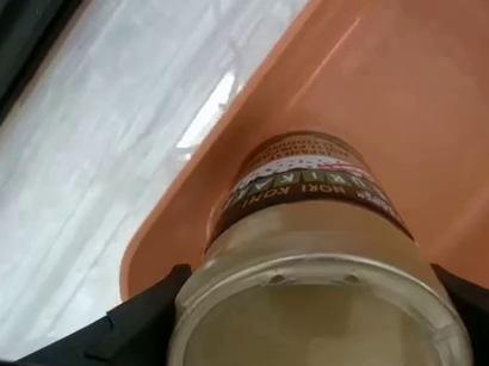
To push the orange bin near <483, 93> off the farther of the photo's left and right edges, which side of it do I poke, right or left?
Right
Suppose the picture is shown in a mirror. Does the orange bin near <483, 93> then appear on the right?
No
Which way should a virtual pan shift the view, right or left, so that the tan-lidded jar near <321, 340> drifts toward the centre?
Right
